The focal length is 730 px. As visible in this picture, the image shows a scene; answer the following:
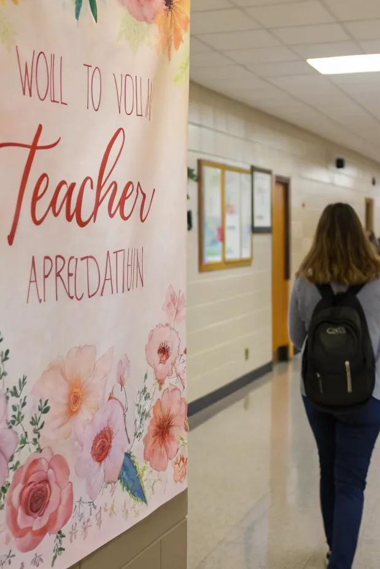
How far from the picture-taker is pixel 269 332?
792 centimetres

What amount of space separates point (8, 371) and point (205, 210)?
507cm

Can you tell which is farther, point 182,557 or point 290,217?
point 290,217

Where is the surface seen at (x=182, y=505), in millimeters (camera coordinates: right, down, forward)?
(-16, 521, 1781)

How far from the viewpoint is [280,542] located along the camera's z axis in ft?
11.4

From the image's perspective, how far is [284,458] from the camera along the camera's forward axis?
15.4ft

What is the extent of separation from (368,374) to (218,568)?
120 centimetres

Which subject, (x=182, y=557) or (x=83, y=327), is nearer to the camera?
(x=83, y=327)

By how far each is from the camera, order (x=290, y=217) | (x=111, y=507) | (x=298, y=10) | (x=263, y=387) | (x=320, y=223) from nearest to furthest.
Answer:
(x=111, y=507), (x=320, y=223), (x=298, y=10), (x=263, y=387), (x=290, y=217)

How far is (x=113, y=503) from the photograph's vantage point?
1.46 m

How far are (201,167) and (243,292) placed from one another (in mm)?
1568

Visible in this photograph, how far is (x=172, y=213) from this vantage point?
64.5 inches

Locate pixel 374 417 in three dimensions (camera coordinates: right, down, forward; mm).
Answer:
(688, 497, 2742)

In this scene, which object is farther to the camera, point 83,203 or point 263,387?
point 263,387

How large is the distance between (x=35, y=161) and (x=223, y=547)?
2.70 metres

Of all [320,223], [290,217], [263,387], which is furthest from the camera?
[290,217]

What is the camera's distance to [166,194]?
1602 mm

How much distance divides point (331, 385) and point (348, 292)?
347mm

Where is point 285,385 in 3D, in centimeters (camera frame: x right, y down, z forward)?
(92, 97, 708)

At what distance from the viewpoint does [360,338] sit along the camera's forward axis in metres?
2.66

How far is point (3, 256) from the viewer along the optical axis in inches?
44.4

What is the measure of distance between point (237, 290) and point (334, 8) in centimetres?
339

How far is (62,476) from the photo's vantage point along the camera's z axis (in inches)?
51.6
